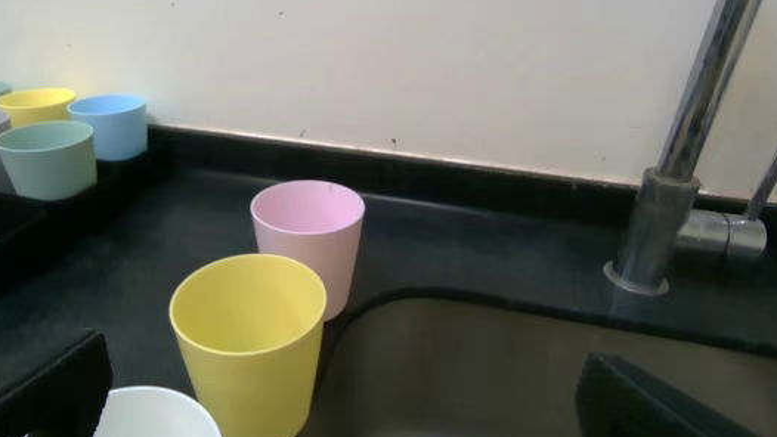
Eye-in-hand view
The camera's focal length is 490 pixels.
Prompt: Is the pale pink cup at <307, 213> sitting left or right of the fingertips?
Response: left

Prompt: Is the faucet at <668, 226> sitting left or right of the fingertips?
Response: right

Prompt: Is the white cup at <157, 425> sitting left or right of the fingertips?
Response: left

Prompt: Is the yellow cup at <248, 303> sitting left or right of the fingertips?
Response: left

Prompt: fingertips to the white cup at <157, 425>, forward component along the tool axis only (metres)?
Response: roughly 0.082 m

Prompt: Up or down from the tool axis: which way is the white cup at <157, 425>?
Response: down

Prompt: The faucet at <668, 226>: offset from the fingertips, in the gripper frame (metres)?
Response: right by 0.233 m, then down by 0.109 m, then forward by 0.234 m

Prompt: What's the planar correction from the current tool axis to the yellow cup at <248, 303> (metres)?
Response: left by 0.056 m, then down by 0.105 m

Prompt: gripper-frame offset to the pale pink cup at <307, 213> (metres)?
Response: left by 0.030 m, then down by 0.102 m, then forward by 0.236 m

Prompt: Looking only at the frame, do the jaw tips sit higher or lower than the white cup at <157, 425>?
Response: higher

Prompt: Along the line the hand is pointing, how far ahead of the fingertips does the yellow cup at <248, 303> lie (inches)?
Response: roughly 5.5 in

